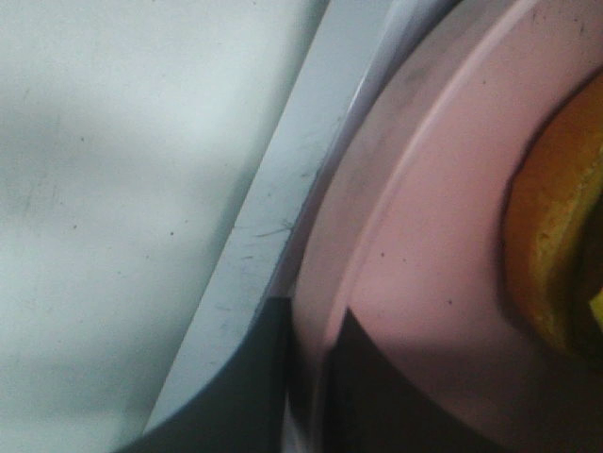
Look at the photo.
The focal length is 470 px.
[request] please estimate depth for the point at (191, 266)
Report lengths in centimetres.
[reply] Approximately 17.8 centimeters.
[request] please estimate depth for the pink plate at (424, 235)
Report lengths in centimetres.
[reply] Approximately 11.5 centimeters.
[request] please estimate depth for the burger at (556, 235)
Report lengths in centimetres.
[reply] Approximately 12.1 centimeters.
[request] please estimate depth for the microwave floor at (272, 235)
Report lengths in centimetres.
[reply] Approximately 14.1 centimeters.
